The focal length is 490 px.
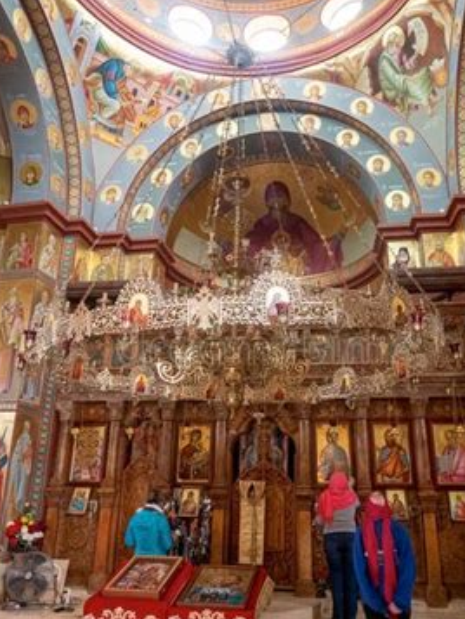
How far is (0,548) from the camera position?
753 centimetres

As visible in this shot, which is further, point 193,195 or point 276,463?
point 193,195

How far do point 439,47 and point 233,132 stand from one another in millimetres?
4703

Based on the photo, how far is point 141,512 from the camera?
17.8 feet

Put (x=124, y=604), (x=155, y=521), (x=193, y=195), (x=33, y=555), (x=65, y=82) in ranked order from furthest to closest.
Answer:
(x=193, y=195)
(x=65, y=82)
(x=33, y=555)
(x=155, y=521)
(x=124, y=604)

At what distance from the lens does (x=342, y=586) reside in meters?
5.81

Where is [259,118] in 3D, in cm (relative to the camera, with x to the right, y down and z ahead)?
(69, -446, 1180)

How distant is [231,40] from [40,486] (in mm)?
11123

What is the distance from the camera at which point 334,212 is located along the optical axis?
13187 millimetres

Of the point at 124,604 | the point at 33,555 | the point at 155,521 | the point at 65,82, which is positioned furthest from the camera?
the point at 65,82

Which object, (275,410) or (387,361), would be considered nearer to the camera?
(387,361)

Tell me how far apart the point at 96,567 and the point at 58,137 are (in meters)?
8.24

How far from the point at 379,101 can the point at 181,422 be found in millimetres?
8123

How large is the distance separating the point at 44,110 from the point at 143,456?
6.95 meters

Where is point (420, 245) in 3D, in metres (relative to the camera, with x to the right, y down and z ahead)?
(3.72, -1.23, 9.39)

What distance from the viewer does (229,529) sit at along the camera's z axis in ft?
27.6

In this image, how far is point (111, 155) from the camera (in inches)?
455

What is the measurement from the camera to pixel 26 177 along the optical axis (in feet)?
33.3

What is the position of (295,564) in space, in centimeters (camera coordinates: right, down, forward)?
(106, 421, 774)

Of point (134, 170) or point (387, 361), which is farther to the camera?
point (134, 170)

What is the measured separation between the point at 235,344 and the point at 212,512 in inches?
182

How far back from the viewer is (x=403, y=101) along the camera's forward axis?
34.5 ft

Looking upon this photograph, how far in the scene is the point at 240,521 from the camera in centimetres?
833
